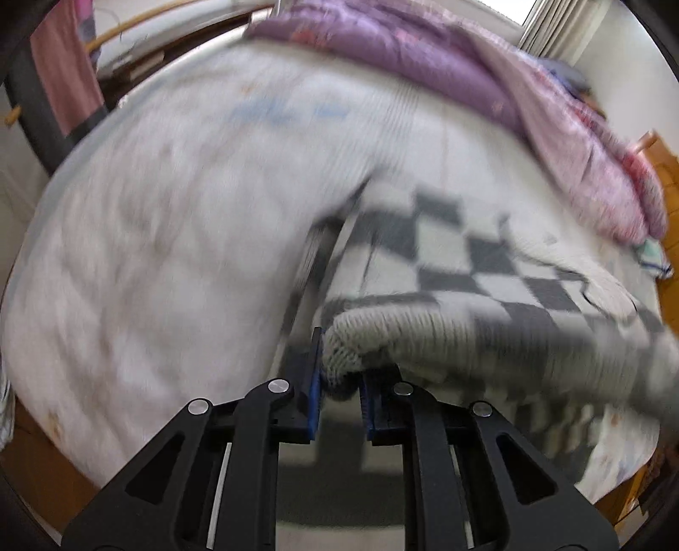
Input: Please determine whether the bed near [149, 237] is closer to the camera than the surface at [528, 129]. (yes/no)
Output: yes
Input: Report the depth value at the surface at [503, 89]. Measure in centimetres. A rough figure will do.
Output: approx. 46 centimetres
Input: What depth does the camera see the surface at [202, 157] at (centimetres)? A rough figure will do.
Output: approx. 27 centimetres
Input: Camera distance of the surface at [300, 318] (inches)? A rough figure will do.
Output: approx. 8 inches
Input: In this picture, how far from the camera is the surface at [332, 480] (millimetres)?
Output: approx. 169 millimetres
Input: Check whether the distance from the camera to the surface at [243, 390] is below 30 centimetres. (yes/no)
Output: yes
